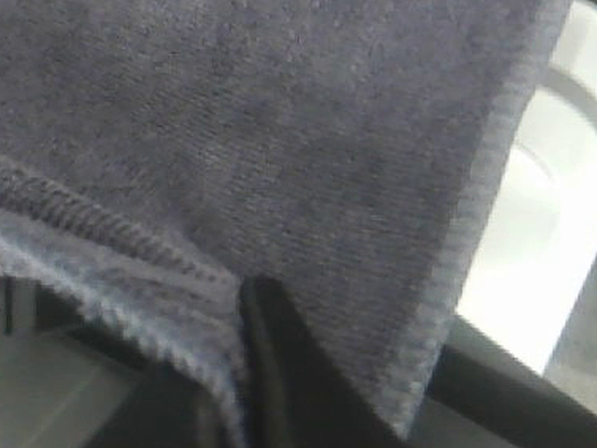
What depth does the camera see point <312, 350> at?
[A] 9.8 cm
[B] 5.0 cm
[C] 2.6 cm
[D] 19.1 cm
[A]
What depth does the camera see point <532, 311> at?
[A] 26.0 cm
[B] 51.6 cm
[B]
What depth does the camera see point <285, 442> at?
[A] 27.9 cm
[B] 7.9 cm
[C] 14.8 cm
[B]
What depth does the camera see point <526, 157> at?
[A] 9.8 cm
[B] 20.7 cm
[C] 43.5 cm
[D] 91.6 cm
[C]
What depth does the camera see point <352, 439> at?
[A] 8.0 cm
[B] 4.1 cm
[A]
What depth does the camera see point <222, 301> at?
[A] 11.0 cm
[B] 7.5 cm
[A]
